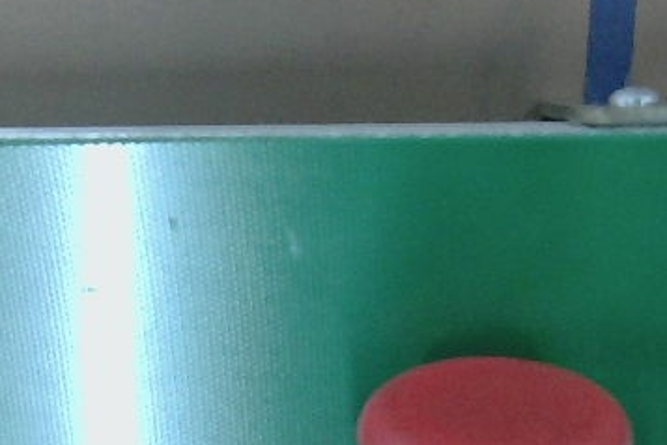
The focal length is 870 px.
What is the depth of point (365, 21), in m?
0.201
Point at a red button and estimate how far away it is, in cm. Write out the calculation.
Pixel: (490, 436)
Opposite edges: (359, 438), (632, 438)
Size in the image = 632 - 359 = 273 px
True size ≈ 3.9 cm
Distance = focal length · true size / size in the image = 870 · 3.9 / 273 = 12.4 cm
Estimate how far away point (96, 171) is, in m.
0.143
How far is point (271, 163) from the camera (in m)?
0.141
